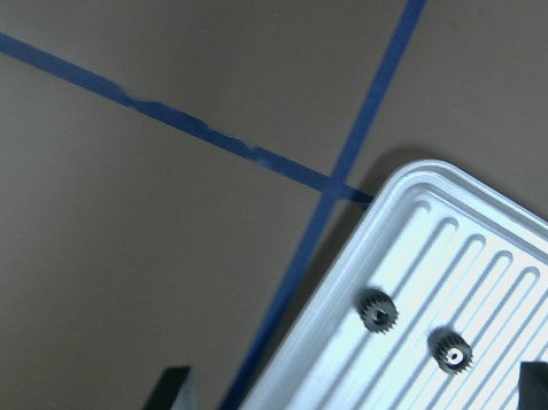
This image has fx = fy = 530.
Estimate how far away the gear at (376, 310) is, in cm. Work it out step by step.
Physical span ≈ 2.4 cm
Edges: (361, 296), (391, 325)
Apparent span = √((391 - 361)² + (325 - 296)²) = 42 px
Distance from the camera = focal length · physical span / apparent span = 530 · 2.4 / 42 = 30.3 cm
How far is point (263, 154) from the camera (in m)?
0.309
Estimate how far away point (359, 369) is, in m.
0.329
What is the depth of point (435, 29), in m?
0.303
